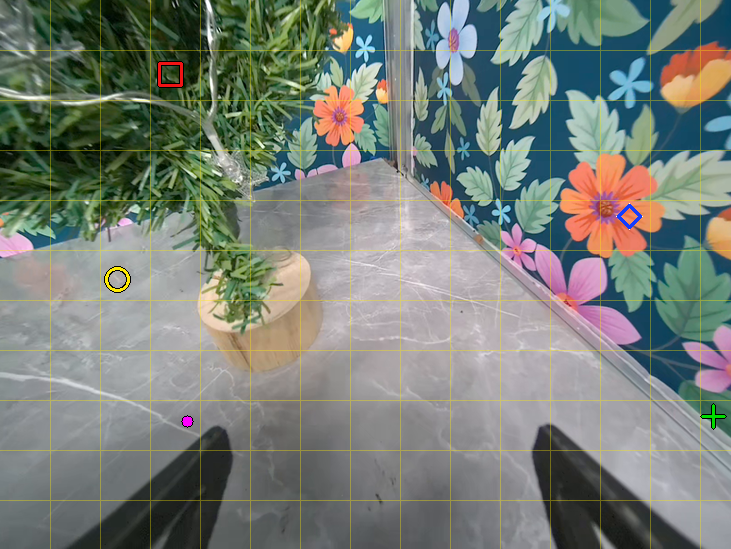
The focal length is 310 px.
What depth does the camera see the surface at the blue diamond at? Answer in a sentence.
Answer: The surface at the blue diamond sits 25.3 cm from the camera.
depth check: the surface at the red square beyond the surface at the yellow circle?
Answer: no
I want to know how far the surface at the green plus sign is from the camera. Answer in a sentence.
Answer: The range from the camera to the surface at the green plus sign is 23.6 cm.
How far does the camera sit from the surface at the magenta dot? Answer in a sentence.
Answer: The surface at the magenta dot is at a depth of 23.8 cm.
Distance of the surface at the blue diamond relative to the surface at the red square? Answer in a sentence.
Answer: The distance separating the surface at the red square and the surface at the blue diamond is roughly 33.4 cm.
